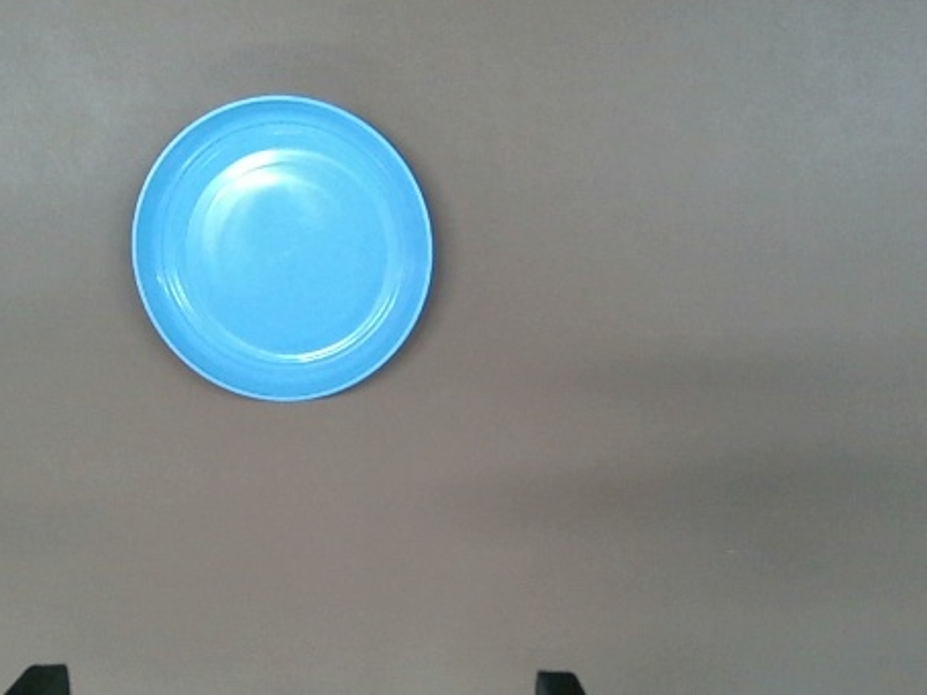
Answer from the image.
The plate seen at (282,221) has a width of 0.198 m.
